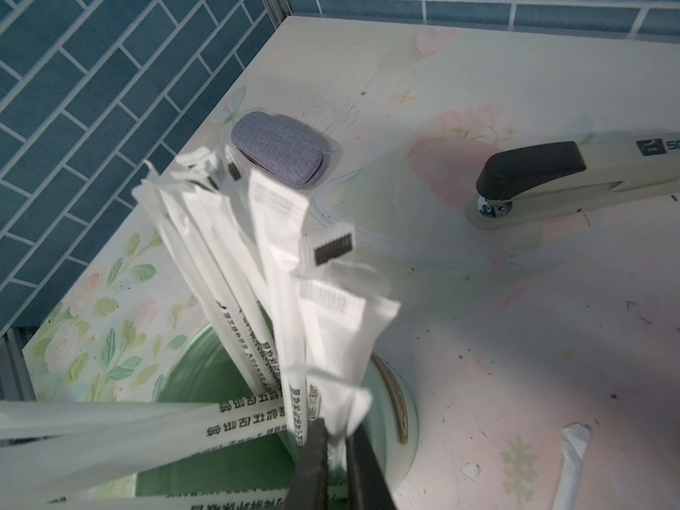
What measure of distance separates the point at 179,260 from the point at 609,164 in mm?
282

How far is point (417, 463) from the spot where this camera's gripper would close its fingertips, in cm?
16.5

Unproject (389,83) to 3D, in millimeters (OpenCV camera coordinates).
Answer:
(64, -209, 387)

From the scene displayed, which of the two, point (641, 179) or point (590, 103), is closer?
point (641, 179)

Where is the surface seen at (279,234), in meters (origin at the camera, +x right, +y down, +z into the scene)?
(-0.015, -0.004, 0.069)

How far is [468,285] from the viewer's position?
10.04 inches

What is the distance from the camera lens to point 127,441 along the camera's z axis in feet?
0.342

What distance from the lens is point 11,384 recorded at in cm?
39.9

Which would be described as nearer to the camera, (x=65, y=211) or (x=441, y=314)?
(x=441, y=314)

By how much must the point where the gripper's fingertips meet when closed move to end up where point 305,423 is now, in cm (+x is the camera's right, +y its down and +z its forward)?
(-1.0, 0.6, 1.4)

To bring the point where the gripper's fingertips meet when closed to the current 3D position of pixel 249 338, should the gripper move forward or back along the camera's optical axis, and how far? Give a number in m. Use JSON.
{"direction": "forward", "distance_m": 0.031}

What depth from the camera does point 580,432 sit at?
19.4 cm

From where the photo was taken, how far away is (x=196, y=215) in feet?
0.288

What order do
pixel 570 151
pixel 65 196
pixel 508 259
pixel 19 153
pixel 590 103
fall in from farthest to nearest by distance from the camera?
pixel 65 196
pixel 19 153
pixel 590 103
pixel 508 259
pixel 570 151

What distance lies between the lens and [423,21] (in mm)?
429

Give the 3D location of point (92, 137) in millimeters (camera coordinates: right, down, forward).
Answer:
(-390, -172, 441)

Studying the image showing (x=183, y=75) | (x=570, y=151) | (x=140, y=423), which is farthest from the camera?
(x=183, y=75)

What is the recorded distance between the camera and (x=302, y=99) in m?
0.434

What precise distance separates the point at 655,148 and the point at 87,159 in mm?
672

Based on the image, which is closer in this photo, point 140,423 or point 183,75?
point 140,423

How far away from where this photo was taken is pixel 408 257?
0.283 m

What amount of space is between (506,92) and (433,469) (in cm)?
35.0

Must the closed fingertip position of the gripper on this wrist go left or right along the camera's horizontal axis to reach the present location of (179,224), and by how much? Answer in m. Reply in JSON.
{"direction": "left", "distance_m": 0.049}

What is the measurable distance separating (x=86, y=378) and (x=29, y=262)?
23.2 centimetres

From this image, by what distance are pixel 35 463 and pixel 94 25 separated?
1.775 feet

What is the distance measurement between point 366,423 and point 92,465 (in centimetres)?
9.9

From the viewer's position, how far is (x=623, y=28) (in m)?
0.323
